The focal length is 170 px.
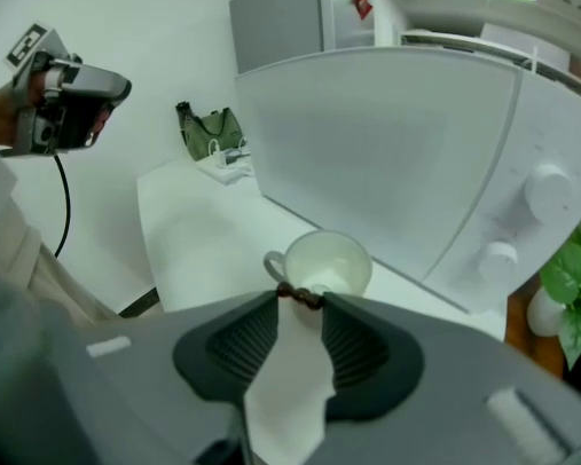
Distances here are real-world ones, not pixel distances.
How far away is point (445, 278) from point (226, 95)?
1089 millimetres

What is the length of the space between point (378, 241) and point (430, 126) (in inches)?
5.84

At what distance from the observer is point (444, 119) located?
0.084 m

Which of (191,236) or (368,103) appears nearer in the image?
(368,103)

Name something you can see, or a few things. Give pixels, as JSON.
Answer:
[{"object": "spoon", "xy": [299, 294]}, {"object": "white cup", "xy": [327, 263]}]

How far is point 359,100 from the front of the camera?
12.3cm

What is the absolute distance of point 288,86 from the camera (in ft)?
0.543

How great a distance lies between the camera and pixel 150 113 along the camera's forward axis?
1.807 ft

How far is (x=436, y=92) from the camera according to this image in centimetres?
7.6

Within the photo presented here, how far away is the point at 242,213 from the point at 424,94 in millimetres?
357

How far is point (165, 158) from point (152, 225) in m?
0.537

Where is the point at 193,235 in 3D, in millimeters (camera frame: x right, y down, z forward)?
(-204, 9, 340)

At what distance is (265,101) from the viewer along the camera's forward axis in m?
0.207

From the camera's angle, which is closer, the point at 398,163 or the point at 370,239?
the point at 398,163

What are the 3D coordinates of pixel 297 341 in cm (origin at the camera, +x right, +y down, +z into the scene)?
(0.7, 13.0, 19.0)

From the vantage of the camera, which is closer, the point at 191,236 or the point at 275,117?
the point at 275,117

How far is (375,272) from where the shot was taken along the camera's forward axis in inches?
9.21

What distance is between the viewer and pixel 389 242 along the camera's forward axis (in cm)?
19.8
